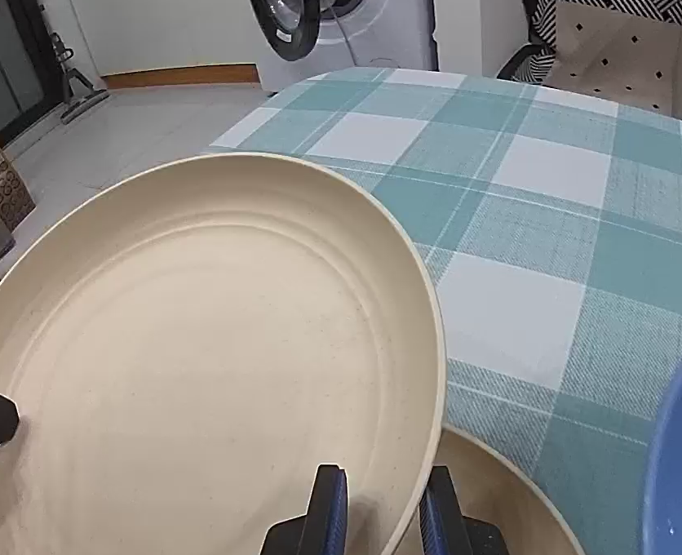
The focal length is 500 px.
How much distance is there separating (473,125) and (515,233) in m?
0.144

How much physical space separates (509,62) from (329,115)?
121.6 centimetres

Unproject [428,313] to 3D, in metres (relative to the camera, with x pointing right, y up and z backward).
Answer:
(0.024, -0.010, -0.135)

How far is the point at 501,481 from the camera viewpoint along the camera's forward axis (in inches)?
5.54

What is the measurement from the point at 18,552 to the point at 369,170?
317mm

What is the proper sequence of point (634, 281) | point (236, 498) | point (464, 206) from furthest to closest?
point (464, 206) > point (634, 281) > point (236, 498)

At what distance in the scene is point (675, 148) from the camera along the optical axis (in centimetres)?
33.7

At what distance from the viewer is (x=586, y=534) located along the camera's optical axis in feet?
0.519

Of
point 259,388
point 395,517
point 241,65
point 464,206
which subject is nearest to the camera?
point 395,517

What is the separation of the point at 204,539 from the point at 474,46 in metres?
1.345

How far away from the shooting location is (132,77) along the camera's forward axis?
84.19 inches

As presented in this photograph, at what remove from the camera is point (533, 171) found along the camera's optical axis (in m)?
0.332

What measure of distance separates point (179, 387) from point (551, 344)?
6.71 inches

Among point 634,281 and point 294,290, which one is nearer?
point 294,290

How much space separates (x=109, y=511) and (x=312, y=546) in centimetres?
9.7

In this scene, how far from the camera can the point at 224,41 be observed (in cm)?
171.8

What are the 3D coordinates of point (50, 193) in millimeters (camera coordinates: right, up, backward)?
(-1030, 334, -1551)

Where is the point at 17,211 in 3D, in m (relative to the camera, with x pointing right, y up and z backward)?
(-1.085, 0.264, -1.423)

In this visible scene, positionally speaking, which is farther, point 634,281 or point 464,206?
point 464,206

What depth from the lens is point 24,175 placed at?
5.822 feet

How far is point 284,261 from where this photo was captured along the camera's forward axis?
18.1cm

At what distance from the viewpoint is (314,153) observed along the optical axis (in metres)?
0.394

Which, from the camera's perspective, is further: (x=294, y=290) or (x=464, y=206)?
(x=464, y=206)
